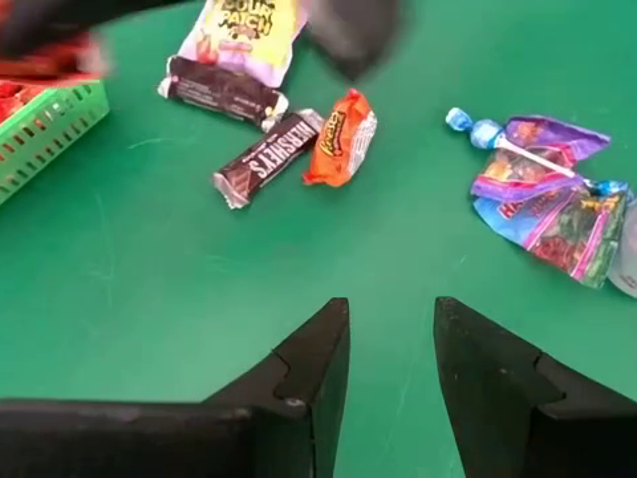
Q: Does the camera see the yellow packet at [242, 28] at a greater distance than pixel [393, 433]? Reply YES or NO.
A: YES
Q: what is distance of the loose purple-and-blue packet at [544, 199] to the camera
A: about 28.2 cm
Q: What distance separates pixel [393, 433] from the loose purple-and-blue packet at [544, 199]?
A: about 18.0 cm
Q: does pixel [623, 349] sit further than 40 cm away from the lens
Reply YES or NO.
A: NO
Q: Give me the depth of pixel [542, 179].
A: about 28.1 cm
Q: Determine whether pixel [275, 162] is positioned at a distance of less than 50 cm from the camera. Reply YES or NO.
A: YES
